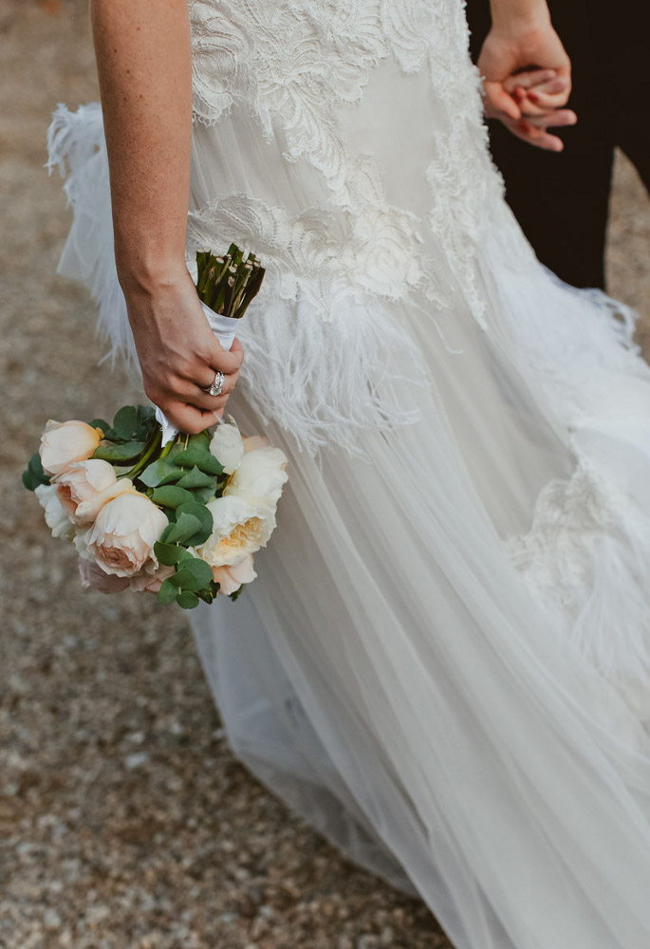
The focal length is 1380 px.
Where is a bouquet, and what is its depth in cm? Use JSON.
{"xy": [165, 484], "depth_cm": 108.9}
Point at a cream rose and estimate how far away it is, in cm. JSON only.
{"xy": [126, 535], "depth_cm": 103.2}
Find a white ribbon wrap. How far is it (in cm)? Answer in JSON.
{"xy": [224, 339], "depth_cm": 109.7}
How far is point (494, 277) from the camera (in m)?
1.29
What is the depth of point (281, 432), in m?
1.19
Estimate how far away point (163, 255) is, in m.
1.05
